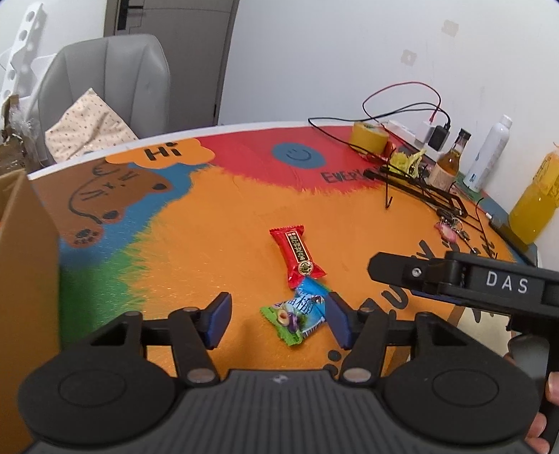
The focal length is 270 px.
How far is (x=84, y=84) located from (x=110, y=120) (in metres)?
0.181

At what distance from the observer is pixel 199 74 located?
64.08 inches

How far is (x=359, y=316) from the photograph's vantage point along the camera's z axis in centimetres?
10.1

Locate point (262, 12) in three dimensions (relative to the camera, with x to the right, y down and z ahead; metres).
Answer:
(-0.100, -1.281, 1.207)

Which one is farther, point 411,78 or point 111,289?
point 411,78

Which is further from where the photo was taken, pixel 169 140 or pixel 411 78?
pixel 411 78

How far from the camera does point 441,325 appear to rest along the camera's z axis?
8.1 centimetres

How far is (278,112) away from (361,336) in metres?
1.437

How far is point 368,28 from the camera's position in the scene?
0.785 metres

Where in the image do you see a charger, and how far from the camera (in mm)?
(437,135), 612 mm

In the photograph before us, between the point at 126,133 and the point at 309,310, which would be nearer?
the point at 309,310

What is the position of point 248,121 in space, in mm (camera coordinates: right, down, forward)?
(-202, -685, 1626)

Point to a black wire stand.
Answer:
(418, 188)

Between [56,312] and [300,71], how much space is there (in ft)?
4.346

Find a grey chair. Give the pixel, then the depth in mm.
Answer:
(110, 88), 692 mm

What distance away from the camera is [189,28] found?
1.332m

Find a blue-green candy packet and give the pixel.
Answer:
[295,314]

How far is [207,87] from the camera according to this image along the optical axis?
5.728ft

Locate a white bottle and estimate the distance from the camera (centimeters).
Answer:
(489, 152), 51.7 centimeters

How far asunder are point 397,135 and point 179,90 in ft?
5.129

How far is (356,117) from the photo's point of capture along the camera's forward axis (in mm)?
976

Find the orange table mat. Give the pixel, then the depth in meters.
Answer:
[218,224], 0.282 meters

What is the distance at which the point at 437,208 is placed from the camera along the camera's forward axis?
1.385ft
